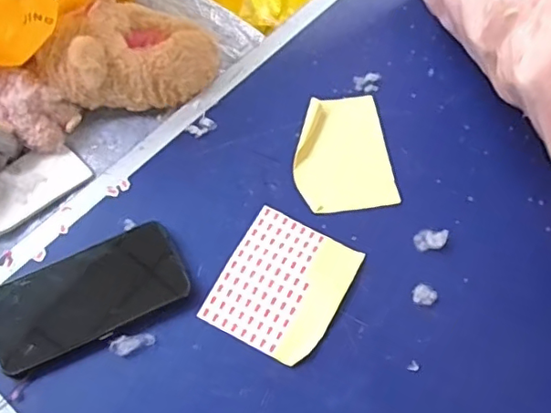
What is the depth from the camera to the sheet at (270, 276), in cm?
47.8
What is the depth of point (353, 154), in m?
0.52
